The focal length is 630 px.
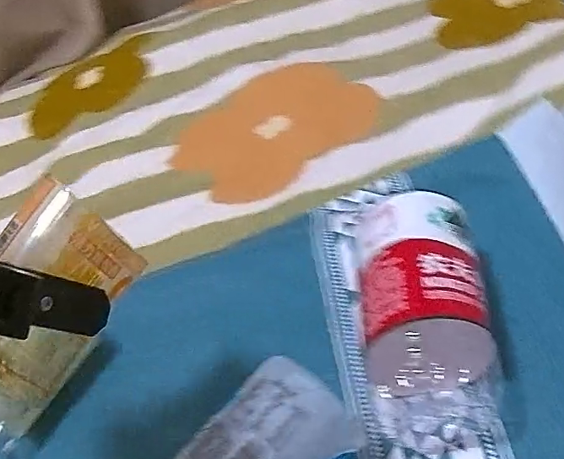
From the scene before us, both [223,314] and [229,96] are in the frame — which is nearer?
[223,314]

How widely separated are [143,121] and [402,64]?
40.7cm

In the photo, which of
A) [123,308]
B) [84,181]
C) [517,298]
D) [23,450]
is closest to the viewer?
[517,298]

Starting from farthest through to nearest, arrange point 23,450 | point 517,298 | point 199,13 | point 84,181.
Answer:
point 199,13, point 84,181, point 23,450, point 517,298

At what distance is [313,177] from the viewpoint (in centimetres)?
75.7

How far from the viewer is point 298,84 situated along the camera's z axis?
91.1cm

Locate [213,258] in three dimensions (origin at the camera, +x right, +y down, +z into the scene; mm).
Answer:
(-48, 19, 436)

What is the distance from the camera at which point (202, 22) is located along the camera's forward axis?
45.16 inches

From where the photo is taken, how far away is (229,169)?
82.8 cm

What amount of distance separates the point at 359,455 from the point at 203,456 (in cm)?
8.5

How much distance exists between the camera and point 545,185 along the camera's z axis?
375 millimetres

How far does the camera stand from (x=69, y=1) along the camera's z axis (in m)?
1.236

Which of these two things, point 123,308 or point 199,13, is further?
point 199,13

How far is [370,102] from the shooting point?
2.725ft

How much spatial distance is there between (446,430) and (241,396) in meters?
0.102

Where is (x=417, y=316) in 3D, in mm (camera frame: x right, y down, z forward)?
(60, 38, 272)

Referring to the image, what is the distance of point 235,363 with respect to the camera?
36.4 centimetres

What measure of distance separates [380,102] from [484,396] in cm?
60.6

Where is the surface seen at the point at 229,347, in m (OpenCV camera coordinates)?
(-0.033, 0.069, 0.373)

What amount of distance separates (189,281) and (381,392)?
189mm

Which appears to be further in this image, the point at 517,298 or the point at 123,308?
the point at 123,308

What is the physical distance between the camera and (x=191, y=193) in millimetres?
819

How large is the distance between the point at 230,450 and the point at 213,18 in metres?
1.028
